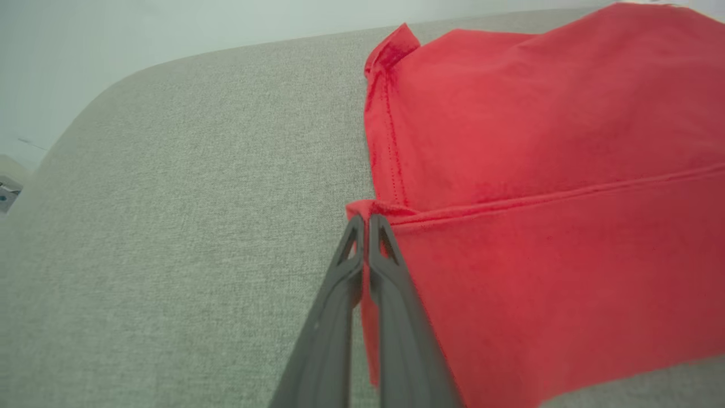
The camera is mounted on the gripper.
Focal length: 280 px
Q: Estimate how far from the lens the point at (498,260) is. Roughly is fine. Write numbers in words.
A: twelve centimetres
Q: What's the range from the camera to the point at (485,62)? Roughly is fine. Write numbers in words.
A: eighteen centimetres
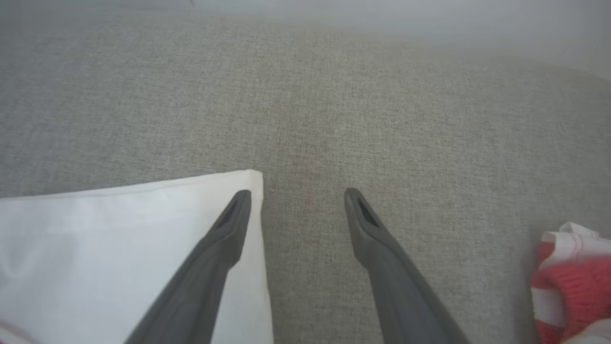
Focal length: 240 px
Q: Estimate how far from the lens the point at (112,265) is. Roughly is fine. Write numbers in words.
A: eleven centimetres
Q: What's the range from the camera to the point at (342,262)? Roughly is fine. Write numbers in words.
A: twelve centimetres
